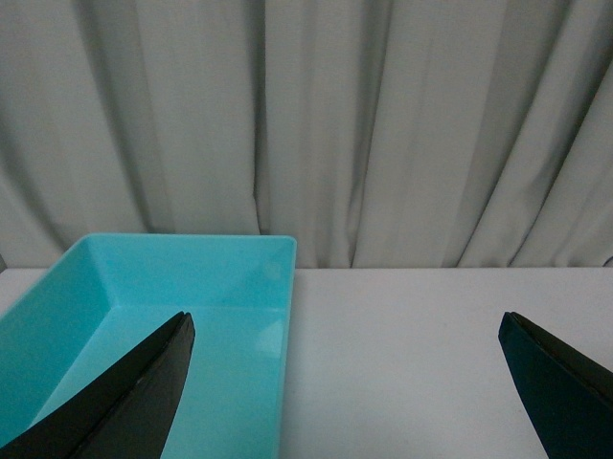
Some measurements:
Only counting the approach direction, the turquoise plastic bin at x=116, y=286 is forward of the fingertip plane by 291 mm.
The turquoise plastic bin lies to the gripper's left.
